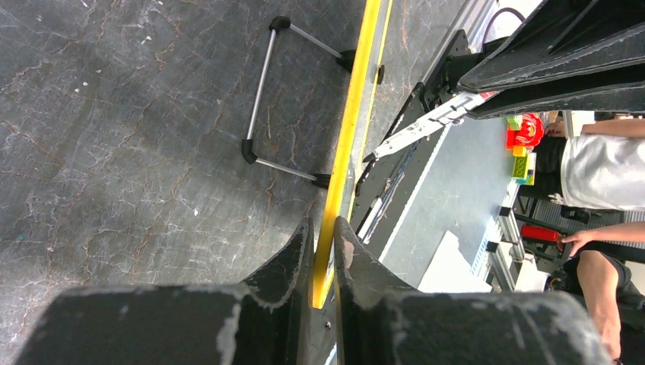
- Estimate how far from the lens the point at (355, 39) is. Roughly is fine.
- Around 0.43 metres.
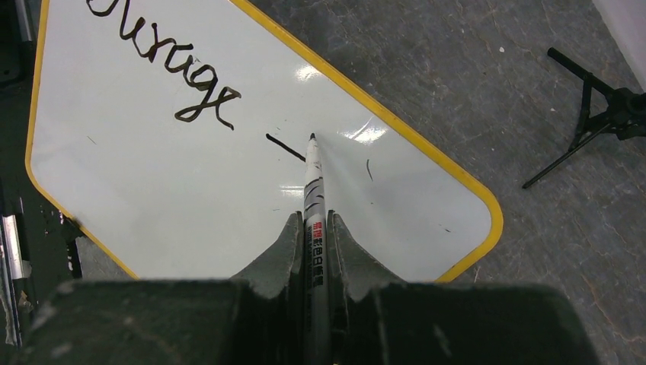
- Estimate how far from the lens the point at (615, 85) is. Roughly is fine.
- Around 0.41 metres.
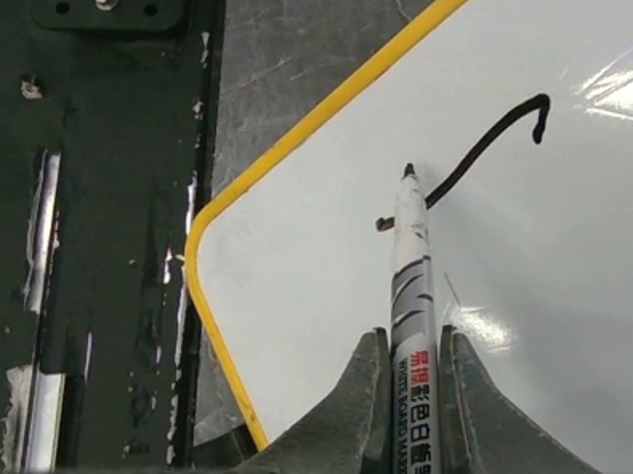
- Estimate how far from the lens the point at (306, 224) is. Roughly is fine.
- Around 0.23 metres.
